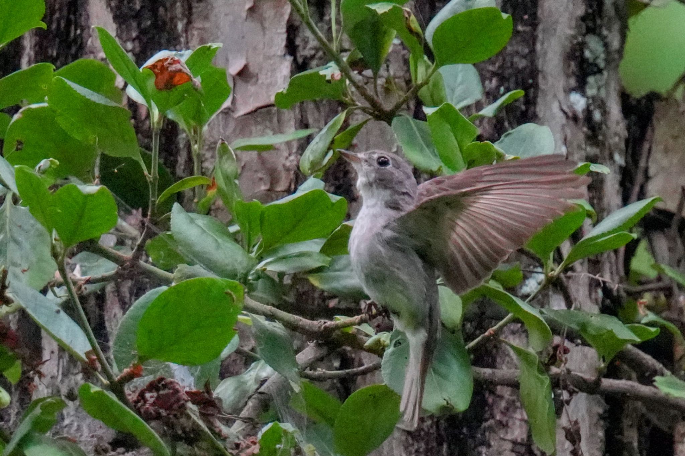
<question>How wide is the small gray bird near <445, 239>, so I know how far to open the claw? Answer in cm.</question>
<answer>11.5 centimetres or so.</answer>
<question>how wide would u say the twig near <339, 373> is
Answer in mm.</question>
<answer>Something like 4 millimetres.</answer>
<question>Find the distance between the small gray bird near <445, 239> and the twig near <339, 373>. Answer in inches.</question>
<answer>About 3.6 inches apart.</answer>
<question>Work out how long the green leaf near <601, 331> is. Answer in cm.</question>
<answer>About 5.1 centimetres, I think.</answer>
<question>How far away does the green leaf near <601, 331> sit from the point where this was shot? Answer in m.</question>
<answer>Depth: 0.531 metres.</answer>
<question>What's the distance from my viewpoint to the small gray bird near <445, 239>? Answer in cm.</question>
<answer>About 60.8 centimetres.</answer>
